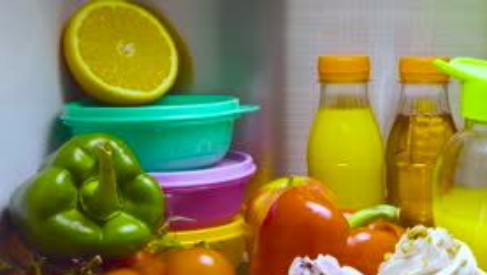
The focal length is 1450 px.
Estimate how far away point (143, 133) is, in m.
1.05
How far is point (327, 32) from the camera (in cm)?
115.8
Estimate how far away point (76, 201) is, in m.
1.01
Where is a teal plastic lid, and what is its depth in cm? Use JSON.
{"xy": [157, 110], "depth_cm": 104.9}
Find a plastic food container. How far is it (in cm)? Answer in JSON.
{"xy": [164, 127], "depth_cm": 105.2}
